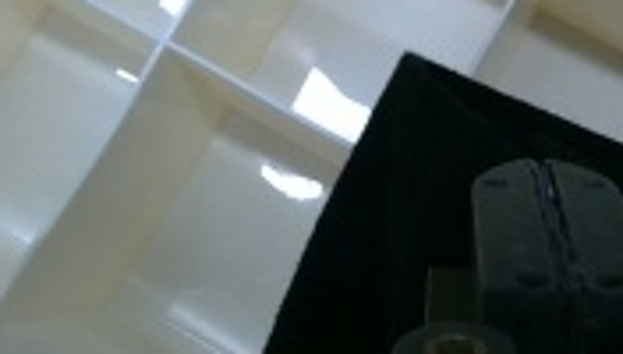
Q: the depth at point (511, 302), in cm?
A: 8 cm
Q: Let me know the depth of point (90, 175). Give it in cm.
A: 16 cm
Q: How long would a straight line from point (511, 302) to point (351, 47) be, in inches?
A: 5 in
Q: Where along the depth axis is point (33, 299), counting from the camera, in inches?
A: 7 in
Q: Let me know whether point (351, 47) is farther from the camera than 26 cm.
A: Nope
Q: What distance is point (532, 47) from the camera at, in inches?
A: 8 in
